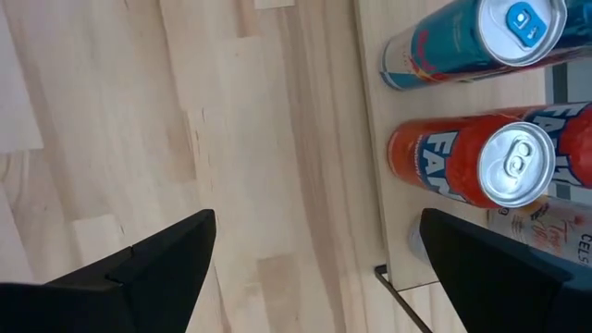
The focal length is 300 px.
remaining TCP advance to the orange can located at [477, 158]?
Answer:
3.1 in.
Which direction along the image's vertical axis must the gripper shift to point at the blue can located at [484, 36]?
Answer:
It has to go up to point at the blue can located at [484, 36].
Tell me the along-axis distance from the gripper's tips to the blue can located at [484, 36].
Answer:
The blue can located at [484, 36]: 3.2 in.
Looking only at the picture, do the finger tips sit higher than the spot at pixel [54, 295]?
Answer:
Yes.
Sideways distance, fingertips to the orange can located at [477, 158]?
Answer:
My estimate is 4.1 in to the right.
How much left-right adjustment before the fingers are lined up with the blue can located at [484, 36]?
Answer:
3.7 in to the right.
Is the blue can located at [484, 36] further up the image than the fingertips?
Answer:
Yes.
